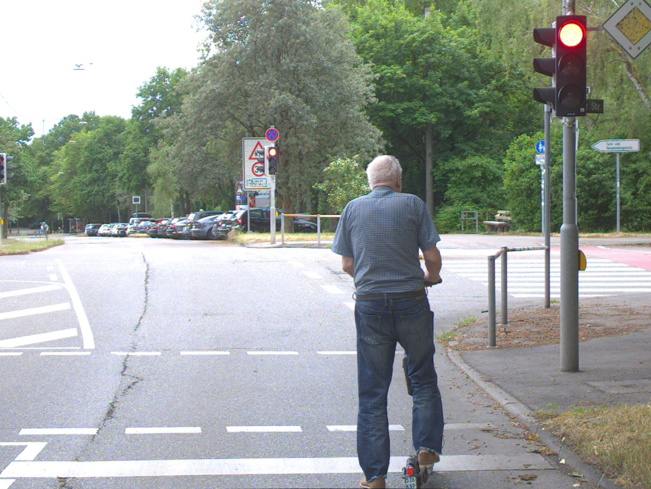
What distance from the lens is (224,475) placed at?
803cm

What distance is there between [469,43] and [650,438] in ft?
177

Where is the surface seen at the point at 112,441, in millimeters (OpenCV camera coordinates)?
(-1402, 1293, 9218)

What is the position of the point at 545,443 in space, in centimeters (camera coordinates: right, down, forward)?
(145, 130, 916)

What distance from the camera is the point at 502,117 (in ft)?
203

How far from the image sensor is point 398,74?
60.3 m

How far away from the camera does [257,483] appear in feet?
25.7

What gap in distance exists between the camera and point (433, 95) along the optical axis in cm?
6053

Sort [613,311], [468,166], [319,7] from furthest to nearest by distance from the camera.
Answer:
[468,166]
[319,7]
[613,311]

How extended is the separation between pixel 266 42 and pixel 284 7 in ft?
4.95

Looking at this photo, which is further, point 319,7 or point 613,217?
point 319,7

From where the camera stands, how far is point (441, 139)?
62.5m

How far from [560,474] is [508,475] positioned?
299mm

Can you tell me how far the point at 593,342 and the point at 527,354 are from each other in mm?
1276

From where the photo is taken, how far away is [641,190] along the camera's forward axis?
143ft

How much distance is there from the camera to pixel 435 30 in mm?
60748

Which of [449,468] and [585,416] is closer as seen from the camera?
[449,468]

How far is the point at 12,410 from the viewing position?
10609 mm

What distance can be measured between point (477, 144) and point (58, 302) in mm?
42769

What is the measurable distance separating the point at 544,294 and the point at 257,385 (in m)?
11.6

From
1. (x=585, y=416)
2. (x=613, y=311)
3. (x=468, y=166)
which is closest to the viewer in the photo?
(x=585, y=416)

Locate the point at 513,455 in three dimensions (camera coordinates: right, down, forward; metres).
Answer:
(1.19, 1.32, 8.79)

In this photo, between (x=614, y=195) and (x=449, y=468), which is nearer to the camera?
(x=449, y=468)
